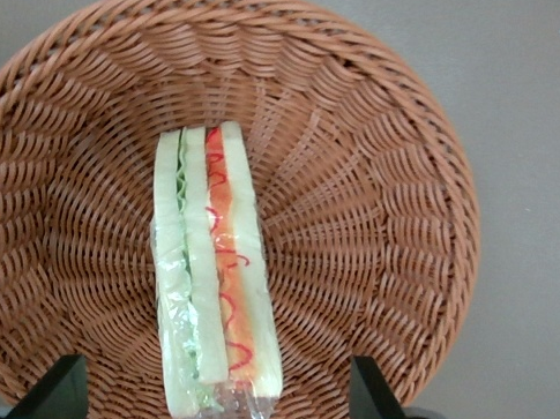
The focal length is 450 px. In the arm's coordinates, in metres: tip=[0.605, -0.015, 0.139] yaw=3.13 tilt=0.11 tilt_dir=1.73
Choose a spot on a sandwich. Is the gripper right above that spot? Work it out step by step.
Sandwich: at (211, 289)
Going straight down, the gripper lands at: (224, 331)
Offset right in the image ≈ -0.005 m
Offset up in the image ≈ 0.012 m
Image right, in the arm's axes = (cos(yaw), sin(yaw)) = (cos(3.13), sin(3.13)) = (-1.000, 0.012)
Image up, in the arm's axes = (-sin(yaw), cos(yaw)) = (-0.012, -1.000)
Move = offset right * image right + offset up * image up = -0.005 * (-1.000, 0.012) + 0.012 * (-0.012, -1.000) = (0.005, -0.012) m
Goal = tip + move = (0.605, -0.015) + (0.005, -0.012) = (0.610, -0.027) m
Distance to move = sqrt(0.005^2 + (-0.012)^2) = 0.013 m
Lined up (within 0.02 m)? 0.013 < 0.02, so yes
